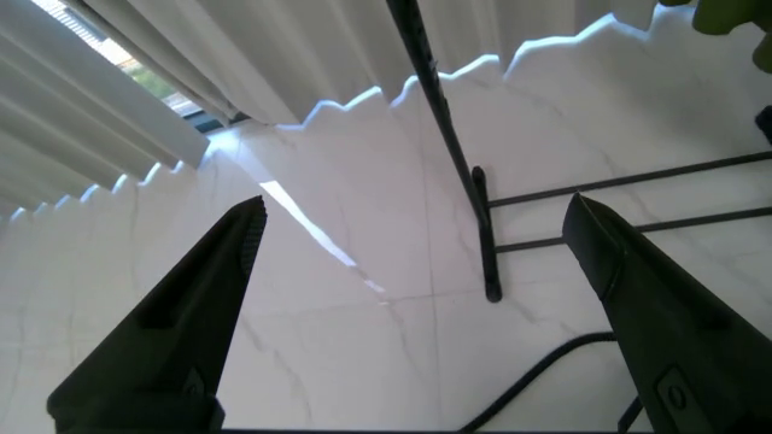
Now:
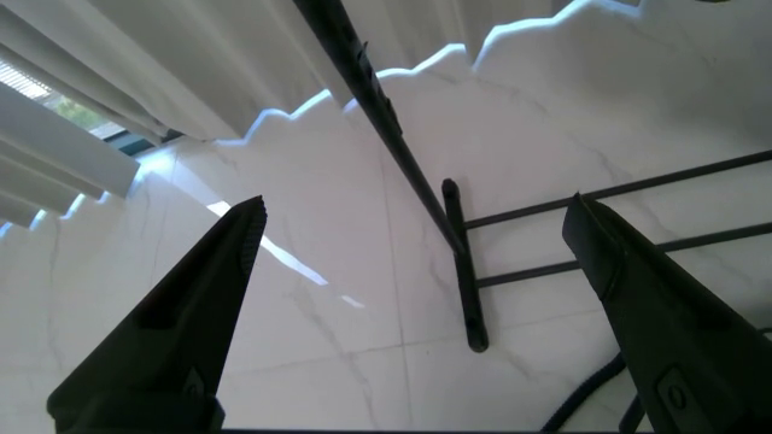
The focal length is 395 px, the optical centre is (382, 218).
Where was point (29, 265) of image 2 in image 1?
[113, 221]
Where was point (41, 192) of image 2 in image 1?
[125, 158]
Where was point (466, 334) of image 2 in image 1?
[484, 288]
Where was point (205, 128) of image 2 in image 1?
[269, 113]
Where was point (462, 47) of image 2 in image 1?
[496, 58]
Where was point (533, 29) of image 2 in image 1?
[558, 46]
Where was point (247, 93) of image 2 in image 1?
[309, 85]
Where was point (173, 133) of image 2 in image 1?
[240, 116]
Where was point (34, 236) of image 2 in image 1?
[116, 199]
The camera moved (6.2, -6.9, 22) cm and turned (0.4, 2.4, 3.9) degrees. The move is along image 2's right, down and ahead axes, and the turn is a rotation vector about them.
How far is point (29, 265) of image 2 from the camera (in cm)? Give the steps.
Same point in image 1: (113, 221)
Lens distortion: small
Corrected for the turn = (113, 221) rotated by (-0.4, -2.4, -3.9) degrees = (89, 243)
Disparity in x = 89 - 29 = 60 px
Pixels from centre = 89 - 382 = -293 px
Depth = (focal length * move right - pixels from centre * move ahead) / disparity = (395 * 6.2 - (-293) * 22) / 60 = (2449 - (-6446)) / 60 = 8895 / 60 = 148.2 cm
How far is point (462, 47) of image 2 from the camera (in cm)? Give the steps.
Same point in image 1: (496, 58)
Lens distortion: small
Corrected for the turn = (496, 58) rotated by (-0.4, -2.4, -3.9) degrees = (467, 56)
Disparity in y = 56 - 47 = 9 px, too small to triangulate
Estimated depth ~ 114.9 cm
